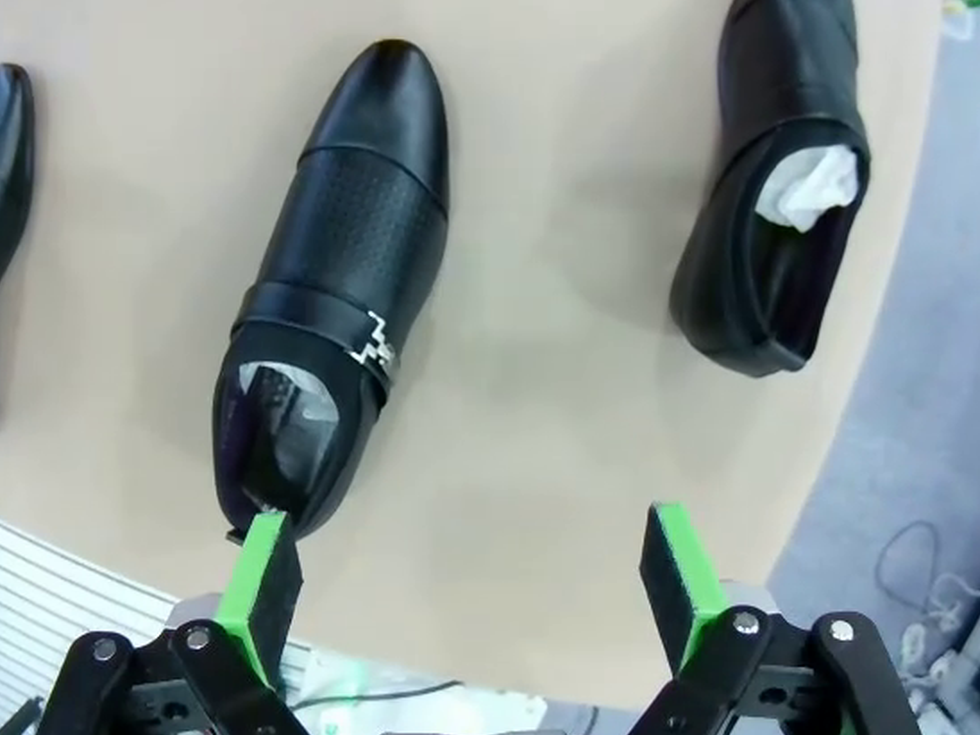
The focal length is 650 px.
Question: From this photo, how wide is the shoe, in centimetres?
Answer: 8.3 cm

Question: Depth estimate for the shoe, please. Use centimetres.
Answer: I'd estimate 29.7 cm.

